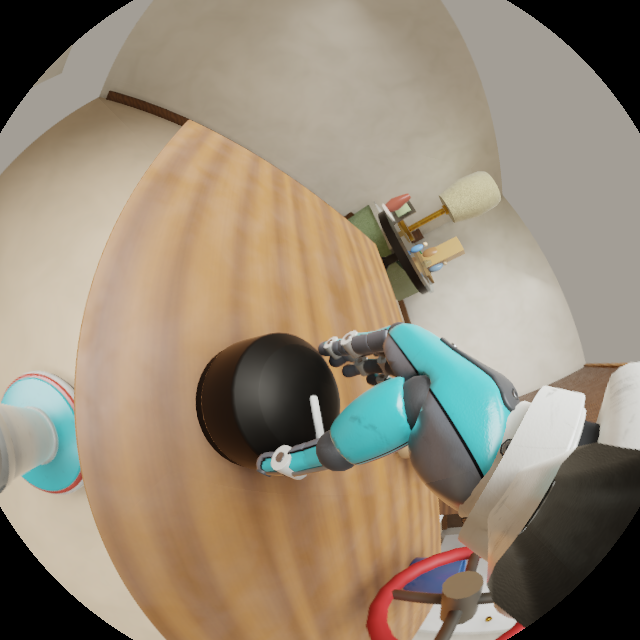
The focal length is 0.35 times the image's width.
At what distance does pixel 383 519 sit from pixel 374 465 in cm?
8.0

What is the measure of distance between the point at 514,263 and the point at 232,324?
368.5 centimetres

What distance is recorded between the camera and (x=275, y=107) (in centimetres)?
130.0

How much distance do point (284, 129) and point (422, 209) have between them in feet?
7.36

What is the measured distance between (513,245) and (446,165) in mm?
1559

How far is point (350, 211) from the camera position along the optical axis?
2.73 metres

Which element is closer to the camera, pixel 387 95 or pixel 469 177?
pixel 387 95

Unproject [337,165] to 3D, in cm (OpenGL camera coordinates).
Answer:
(19.1, 168.8, -203.2)

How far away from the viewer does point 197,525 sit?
0.07 m

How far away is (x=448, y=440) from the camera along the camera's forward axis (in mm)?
37

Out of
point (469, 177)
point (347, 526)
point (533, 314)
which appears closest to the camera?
point (347, 526)

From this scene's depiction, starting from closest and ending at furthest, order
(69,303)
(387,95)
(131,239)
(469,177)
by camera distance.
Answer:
(131,239) → (69,303) → (387,95) → (469,177)

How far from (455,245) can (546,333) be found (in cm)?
188.7

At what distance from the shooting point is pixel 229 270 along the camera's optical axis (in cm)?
16.9

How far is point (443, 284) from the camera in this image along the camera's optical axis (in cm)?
305.4

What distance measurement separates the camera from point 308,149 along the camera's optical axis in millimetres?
1797

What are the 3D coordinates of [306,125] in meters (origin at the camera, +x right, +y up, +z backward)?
(-0.127, 1.823, -1.533)

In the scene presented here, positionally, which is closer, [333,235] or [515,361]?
[333,235]

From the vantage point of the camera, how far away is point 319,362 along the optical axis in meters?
0.13

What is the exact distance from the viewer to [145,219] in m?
0.12

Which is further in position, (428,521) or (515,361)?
(515,361)

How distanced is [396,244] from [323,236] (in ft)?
5.25

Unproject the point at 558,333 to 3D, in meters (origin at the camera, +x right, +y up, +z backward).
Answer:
(3.184, -0.180, -1.747)
